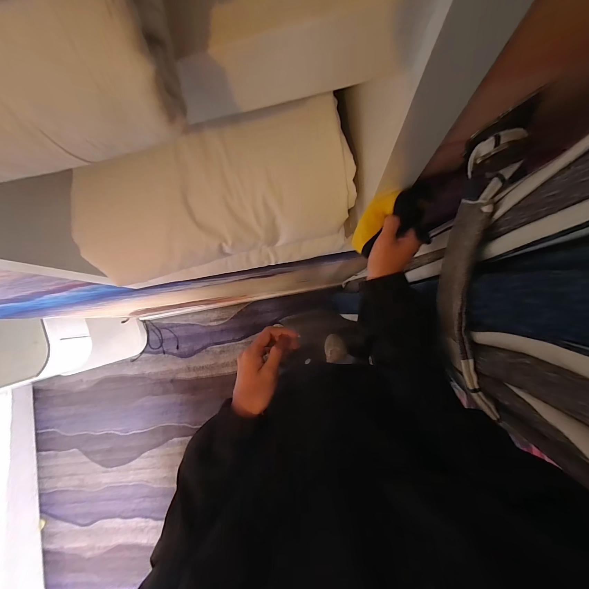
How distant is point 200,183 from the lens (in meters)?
0.39

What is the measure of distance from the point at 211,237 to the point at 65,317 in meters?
0.95

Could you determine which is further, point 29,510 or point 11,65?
point 29,510

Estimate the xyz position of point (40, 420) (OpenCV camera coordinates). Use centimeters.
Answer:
(-137.2, 68.0, 143.2)

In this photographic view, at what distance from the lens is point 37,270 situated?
18.24 inches

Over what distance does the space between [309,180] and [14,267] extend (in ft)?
1.65

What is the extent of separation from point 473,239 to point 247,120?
0.33 meters

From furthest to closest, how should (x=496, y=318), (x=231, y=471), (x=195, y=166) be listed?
(x=195, y=166) → (x=231, y=471) → (x=496, y=318)

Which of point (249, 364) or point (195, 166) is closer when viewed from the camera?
point (249, 364)

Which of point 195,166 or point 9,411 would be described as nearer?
point 195,166

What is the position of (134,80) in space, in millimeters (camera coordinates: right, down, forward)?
(-73, -97, 120)

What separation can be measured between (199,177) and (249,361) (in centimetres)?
27.6

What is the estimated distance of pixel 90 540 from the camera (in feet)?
4.57

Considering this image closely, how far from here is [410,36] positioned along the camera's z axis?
16.6 cm

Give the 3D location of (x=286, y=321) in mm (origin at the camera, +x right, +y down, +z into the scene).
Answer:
(-44, 142, 1374)

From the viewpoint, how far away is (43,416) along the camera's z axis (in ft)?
4.73

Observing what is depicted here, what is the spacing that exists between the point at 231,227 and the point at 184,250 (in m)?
0.09

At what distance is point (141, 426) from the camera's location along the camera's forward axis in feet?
4.69

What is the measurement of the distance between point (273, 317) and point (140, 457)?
1.02m

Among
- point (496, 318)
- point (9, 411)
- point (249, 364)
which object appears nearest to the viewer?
point (496, 318)

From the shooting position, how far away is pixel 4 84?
0.393ft

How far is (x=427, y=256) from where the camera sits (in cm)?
41.7

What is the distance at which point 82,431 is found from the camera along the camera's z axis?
4.751 ft
